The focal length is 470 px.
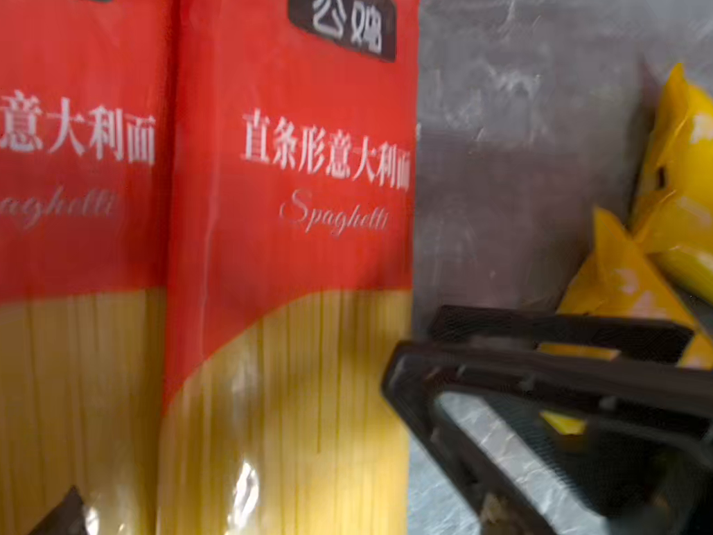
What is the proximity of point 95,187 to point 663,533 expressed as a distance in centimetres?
13.6

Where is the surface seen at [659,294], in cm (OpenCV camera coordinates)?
(12.8, 1.0, 22.7)

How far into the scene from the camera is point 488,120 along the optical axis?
0.208 m

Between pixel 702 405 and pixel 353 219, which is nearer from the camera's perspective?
pixel 702 405

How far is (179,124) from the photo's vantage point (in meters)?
0.112

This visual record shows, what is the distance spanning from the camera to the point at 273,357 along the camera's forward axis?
0.399ft

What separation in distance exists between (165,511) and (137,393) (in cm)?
2.7

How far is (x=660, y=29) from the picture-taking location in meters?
0.277

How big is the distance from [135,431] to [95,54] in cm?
8.6

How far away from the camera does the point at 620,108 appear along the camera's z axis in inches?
10.16

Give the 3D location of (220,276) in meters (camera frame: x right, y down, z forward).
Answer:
(-0.034, 0.002, 0.112)

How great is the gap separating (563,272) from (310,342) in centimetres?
15.1

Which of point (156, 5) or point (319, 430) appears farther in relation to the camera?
point (319, 430)

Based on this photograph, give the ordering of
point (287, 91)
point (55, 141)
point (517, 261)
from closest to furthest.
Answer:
point (55, 141), point (287, 91), point (517, 261)

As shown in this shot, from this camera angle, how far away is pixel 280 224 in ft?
0.398

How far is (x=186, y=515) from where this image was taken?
0.361 ft

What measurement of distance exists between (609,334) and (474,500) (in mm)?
86

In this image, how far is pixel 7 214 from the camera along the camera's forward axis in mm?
89

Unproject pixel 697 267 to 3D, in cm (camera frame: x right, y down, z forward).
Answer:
(16.0, -0.1, 25.4)

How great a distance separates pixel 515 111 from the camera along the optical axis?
0.711 feet

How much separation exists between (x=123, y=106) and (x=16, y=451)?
77 millimetres

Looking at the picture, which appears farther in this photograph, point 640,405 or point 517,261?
point 517,261

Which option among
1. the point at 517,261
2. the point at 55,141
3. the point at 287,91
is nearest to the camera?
the point at 55,141
